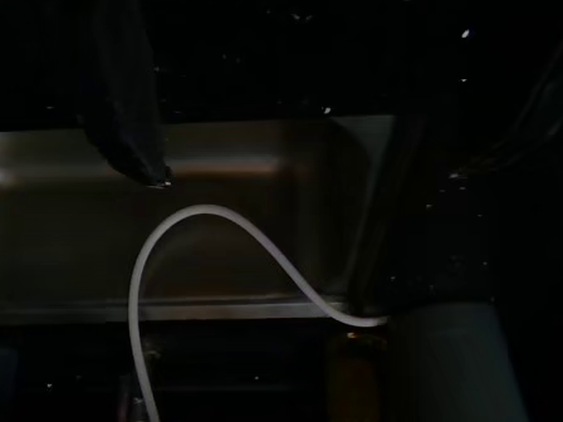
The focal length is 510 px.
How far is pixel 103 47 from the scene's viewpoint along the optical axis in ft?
0.241

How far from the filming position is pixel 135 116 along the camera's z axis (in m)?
0.088

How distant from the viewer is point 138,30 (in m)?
0.089

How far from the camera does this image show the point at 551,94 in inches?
3.14

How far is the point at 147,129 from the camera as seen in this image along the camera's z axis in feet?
0.311

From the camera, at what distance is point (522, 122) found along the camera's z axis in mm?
85

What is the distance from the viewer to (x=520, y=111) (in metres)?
0.084

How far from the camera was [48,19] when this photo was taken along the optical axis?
68 millimetres

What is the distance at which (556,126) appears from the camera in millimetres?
85
